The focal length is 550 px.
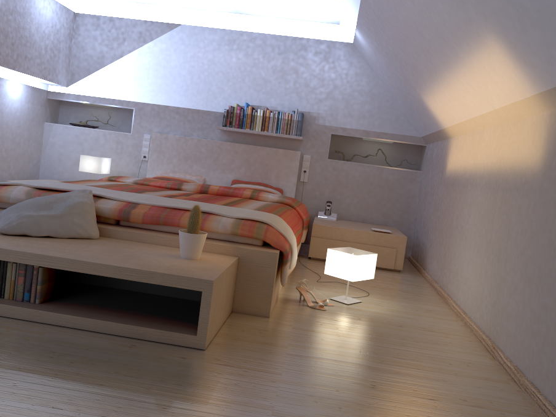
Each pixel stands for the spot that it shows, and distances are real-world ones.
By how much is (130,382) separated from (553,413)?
5.14 ft

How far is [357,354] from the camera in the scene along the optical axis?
2555 millimetres

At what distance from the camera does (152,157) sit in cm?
596

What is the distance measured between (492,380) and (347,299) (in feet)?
4.13

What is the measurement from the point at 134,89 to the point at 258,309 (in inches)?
153

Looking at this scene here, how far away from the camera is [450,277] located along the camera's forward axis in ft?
13.1

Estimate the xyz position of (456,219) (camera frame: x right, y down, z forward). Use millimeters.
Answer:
(1321, 79, 4056)

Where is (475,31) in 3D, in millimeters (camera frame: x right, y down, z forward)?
(981, -880, 2695)

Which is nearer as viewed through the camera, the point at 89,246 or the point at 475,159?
the point at 89,246

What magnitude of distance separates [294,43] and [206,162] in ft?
5.23

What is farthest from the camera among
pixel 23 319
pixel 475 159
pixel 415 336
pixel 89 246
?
pixel 475 159

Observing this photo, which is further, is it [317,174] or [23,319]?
[317,174]

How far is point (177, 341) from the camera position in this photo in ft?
7.72

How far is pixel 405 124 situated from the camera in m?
5.78

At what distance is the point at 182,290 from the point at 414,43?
2.32 m

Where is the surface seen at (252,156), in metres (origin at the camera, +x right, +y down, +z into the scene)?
(-0.27, -0.56, 5.85)

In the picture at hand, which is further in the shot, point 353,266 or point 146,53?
point 146,53

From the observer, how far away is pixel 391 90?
5.59m

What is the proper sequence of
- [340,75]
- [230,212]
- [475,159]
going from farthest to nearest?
1. [340,75]
2. [475,159]
3. [230,212]

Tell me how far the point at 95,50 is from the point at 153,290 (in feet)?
13.3

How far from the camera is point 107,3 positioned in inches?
236

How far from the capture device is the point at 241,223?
3.08 m

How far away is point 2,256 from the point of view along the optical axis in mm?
2403
